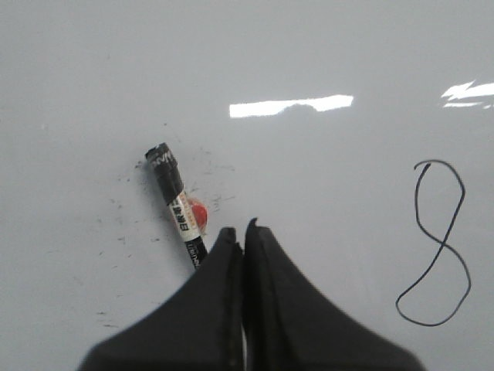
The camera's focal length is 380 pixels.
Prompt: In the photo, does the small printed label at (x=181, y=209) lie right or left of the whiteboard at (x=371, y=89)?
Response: left

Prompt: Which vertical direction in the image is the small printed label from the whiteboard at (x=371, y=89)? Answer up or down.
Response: down

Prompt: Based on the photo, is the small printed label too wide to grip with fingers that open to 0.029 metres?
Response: no

